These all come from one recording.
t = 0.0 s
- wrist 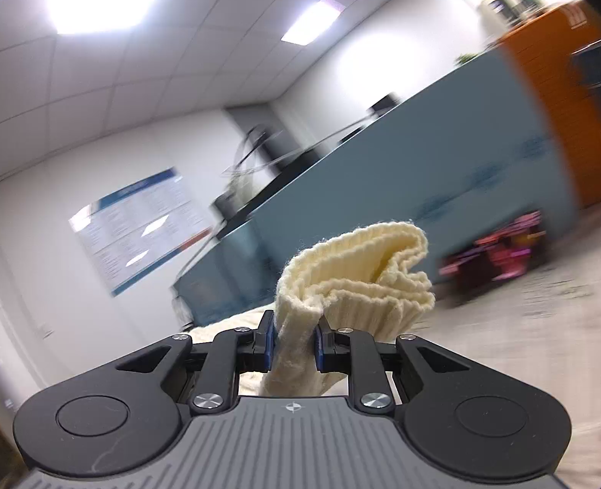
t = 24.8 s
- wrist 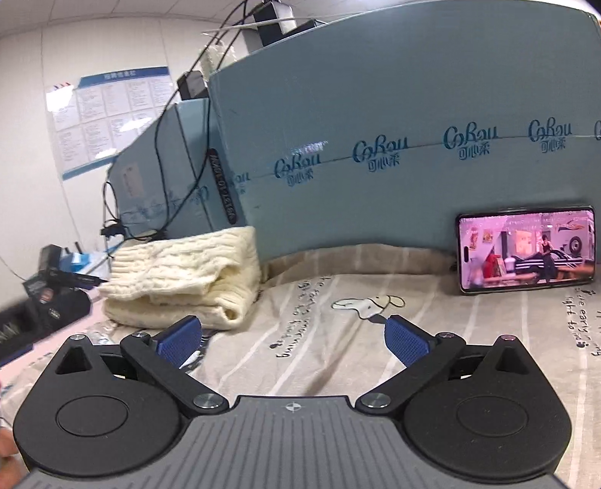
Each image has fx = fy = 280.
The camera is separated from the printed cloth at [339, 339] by 0.21 metres.
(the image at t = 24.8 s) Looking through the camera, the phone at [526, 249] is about 0.20 metres away.
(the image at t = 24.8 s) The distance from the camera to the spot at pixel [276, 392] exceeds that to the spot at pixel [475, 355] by 0.10 metres.
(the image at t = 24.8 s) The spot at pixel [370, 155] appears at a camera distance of 0.25 metres.
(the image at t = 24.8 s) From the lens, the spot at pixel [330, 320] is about 0.23 metres away.
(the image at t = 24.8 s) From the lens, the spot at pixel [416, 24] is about 0.18 metres away.
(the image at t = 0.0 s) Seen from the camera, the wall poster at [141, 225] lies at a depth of 2.20 metres.
